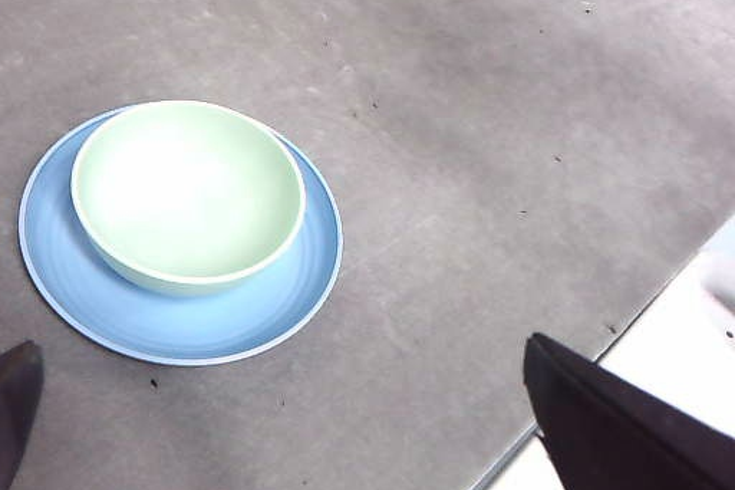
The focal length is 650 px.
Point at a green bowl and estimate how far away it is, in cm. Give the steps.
Pixel: (187, 191)
Endpoints: (93, 245), (279, 142)
Size in pixels = sqrt((279 - 93)^2 + (245 - 142)^2) = 213 px
True size: about 13.8 cm
Distance from the camera = focal length * true size / size in pixels = 650 * 13.8 / 213 = 42.1 cm
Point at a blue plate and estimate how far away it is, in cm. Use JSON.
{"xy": [236, 324], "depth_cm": 39.8}
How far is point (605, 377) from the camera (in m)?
0.10
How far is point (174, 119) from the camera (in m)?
0.43
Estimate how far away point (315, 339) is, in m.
0.41
